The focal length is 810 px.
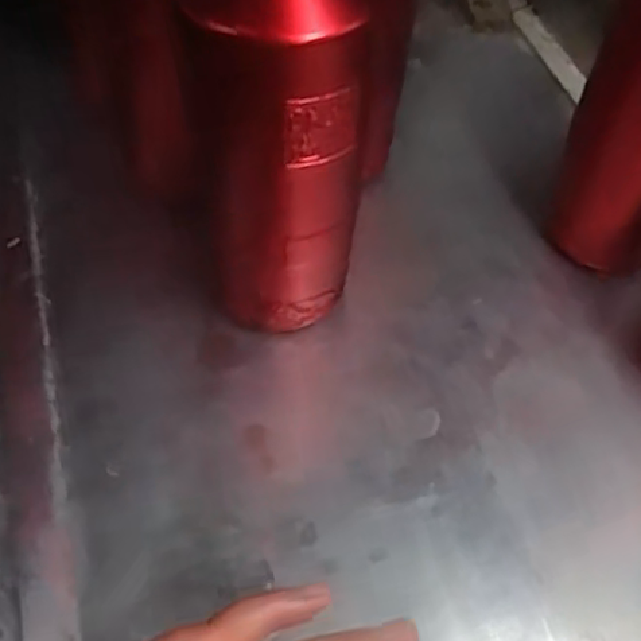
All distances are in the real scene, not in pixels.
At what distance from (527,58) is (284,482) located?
0.41m

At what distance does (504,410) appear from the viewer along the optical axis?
0.41m

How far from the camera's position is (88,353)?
41.7 centimetres

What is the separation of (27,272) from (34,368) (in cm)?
6.7

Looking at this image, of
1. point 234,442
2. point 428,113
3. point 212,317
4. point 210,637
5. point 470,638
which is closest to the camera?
point 210,637

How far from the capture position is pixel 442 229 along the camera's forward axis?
50.8 cm

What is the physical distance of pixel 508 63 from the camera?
0.62 metres

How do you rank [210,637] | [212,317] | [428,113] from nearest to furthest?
1. [210,637]
2. [212,317]
3. [428,113]

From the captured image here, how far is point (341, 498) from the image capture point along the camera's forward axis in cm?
37.6

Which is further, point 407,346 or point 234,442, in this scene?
point 407,346

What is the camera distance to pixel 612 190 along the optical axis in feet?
1.50

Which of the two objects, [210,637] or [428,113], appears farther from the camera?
[428,113]

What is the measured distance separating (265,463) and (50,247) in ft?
0.61

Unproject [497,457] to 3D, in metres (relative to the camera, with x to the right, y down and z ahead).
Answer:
(0.088, 0.068, 0.395)

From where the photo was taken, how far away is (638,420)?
0.41 meters

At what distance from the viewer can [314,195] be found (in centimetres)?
35.8

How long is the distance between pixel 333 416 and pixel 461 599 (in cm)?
10.9

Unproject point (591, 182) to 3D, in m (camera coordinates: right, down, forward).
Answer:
(0.158, -0.080, 0.459)

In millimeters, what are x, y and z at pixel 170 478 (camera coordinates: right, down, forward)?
(-68, 73, 376)

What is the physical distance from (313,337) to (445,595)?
0.513ft

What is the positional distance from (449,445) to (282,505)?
8.8 cm

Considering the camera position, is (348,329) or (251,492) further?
(348,329)

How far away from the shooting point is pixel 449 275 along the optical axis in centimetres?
47.9
